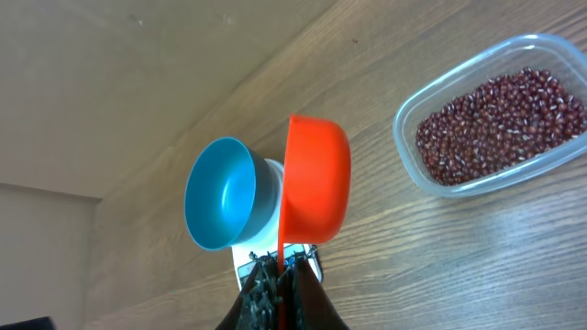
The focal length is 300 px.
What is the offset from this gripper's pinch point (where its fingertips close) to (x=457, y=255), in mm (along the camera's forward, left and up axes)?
(220, -177, -63)

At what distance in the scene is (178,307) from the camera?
1.965 ft

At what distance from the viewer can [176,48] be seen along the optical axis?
0.545 meters

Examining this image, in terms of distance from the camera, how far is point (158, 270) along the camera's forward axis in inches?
26.71

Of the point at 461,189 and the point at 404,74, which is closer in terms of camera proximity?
the point at 461,189

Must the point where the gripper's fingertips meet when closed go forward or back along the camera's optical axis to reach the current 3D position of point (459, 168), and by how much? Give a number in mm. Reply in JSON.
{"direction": "forward", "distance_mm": 197}

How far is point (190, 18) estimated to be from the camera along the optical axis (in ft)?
1.642

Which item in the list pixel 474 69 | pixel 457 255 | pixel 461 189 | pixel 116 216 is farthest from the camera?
pixel 116 216

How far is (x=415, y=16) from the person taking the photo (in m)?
0.414

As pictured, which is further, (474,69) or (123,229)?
(123,229)

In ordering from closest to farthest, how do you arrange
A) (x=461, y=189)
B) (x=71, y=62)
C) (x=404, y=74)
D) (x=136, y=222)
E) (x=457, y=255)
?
(x=461, y=189)
(x=457, y=255)
(x=404, y=74)
(x=71, y=62)
(x=136, y=222)

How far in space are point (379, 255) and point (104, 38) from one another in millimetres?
554

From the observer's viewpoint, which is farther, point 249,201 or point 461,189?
point 249,201

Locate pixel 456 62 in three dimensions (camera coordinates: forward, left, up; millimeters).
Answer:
(363, -203, 124)

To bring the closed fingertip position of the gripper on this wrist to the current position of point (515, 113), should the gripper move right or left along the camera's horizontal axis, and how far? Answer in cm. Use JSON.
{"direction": "right", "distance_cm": 21.0}

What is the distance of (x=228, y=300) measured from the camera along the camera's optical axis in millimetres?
513

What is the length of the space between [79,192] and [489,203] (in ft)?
3.511

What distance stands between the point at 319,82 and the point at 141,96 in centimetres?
38.8

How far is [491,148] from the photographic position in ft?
0.911

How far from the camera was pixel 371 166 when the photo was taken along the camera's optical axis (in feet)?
1.322

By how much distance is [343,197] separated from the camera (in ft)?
0.310

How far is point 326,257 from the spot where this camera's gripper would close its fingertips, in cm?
33.6

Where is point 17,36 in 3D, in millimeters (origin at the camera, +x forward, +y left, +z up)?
(472, 436, 203)

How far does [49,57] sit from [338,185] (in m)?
0.634

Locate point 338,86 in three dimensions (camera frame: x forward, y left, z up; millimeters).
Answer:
(470, -76, 121)

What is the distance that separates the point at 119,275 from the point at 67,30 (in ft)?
2.017

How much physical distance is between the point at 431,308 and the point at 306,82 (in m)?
0.378
